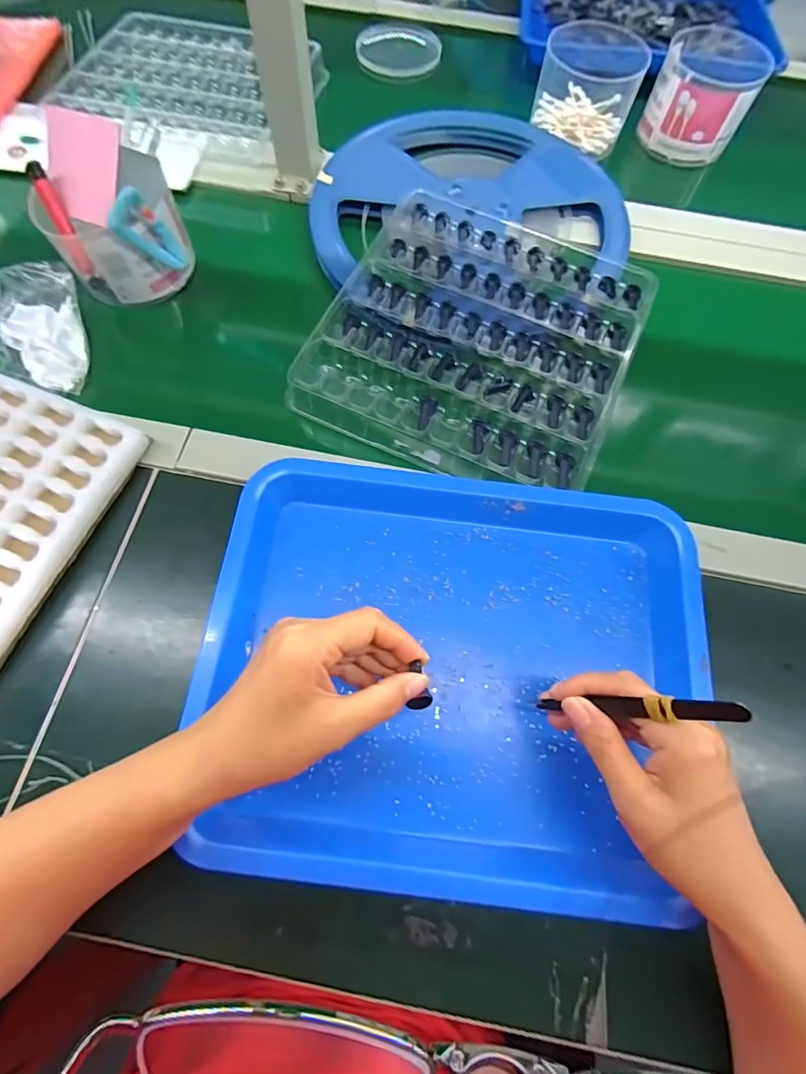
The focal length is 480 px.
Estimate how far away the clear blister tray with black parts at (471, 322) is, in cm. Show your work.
Edge pixels: (314, 327), (605, 432)
Physical size ≈ 27.6 cm
Apparent size = √((605 − 314)² + (432 − 327)²) = 309 px
Depth = focal length × physical size ÷ apparent size = 480 × 27.6 ÷ 309 = 42.9 cm
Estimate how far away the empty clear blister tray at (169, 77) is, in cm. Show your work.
Edge pixels: (46, 94), (268, 130)
Physical size ≈ 26.1 cm
Apparent size = √((268 − 46)² + (130 − 94)²) = 225 px
Depth = focal length × physical size ÷ apparent size = 480 × 26.1 ÷ 225 = 55.7 cm
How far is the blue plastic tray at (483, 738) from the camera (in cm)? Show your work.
Edge pixels: (189, 691), (712, 691)
Physical size ≈ 35.2 cm
Apparent size = 712 − 189 = 523 px
Depth = focal length × physical size ÷ apparent size = 480 × 35.2 ÷ 523 = 32.3 cm
